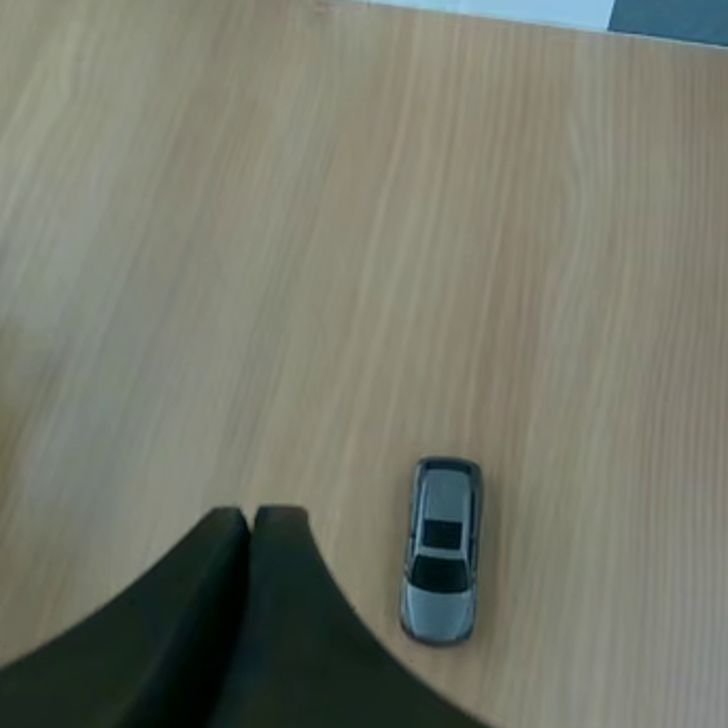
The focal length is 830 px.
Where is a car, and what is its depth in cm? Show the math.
Pixel: (438, 603)
Endpoints: (435, 644), (450, 458)
Size in the image = √((450 − 435)² + (644 − 458)²) = 187 px
Real size ≈ 6.6 cm
Distance = focal length × real size / size in the image = 830 × 6.6 / 187 = 29.3 cm
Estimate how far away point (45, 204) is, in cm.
38.4
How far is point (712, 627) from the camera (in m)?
0.30
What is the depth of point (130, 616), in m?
0.08
